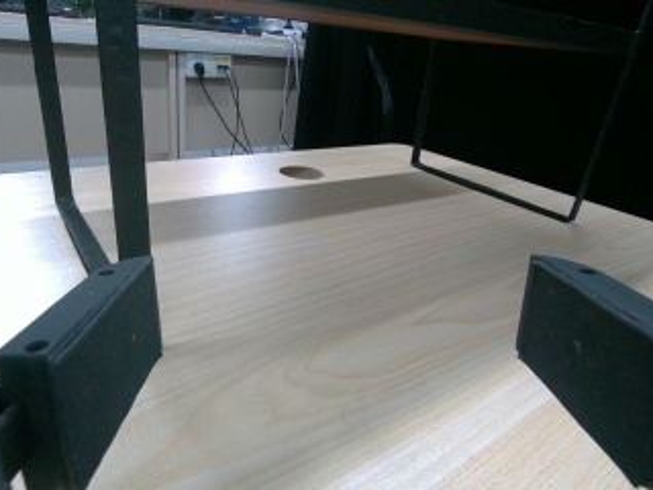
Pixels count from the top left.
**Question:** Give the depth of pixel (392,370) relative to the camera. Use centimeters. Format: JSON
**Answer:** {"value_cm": 23.5}

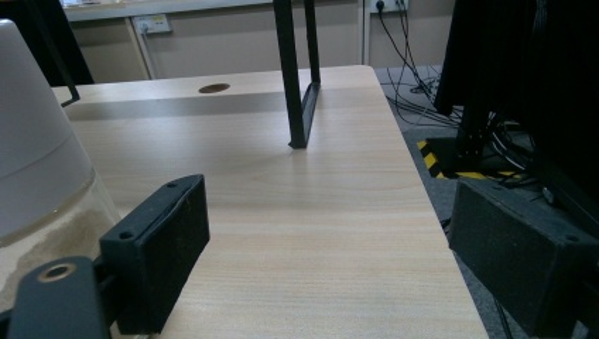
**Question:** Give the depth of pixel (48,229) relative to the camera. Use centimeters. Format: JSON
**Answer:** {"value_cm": 10.8}

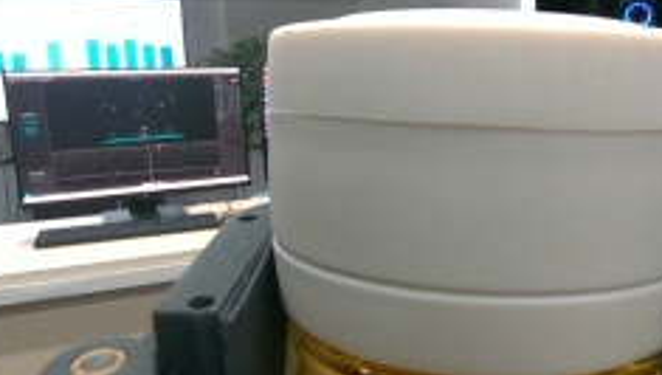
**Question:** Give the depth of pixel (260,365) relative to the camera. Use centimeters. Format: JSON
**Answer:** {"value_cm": 8.2}

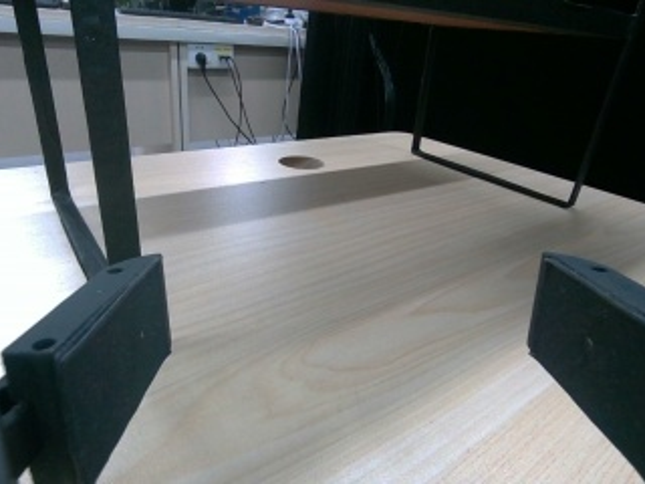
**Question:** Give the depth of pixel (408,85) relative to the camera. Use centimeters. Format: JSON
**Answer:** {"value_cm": 132.6}

